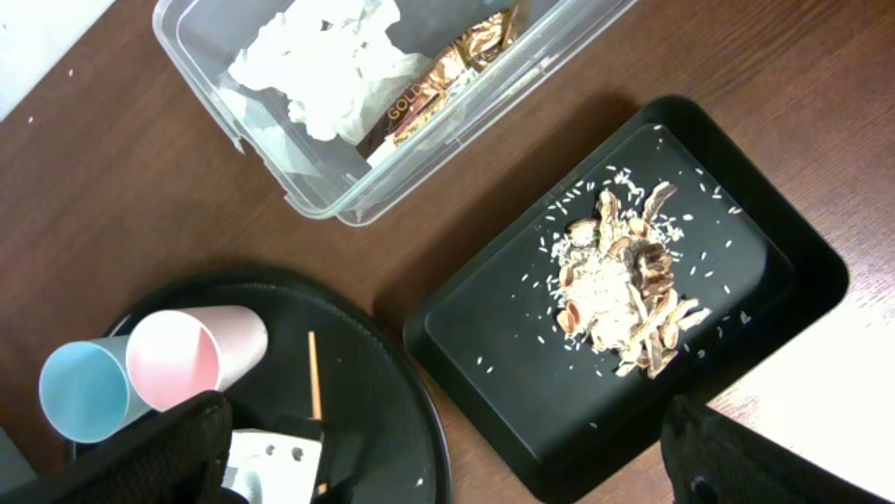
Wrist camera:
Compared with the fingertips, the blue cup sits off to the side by 27 centimetres left.
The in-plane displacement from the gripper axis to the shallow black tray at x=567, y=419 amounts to 10 centimetres right and 21 centimetres down.
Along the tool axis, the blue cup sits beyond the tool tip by 19 centimetres.
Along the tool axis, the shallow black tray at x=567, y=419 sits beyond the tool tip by 21 centimetres.
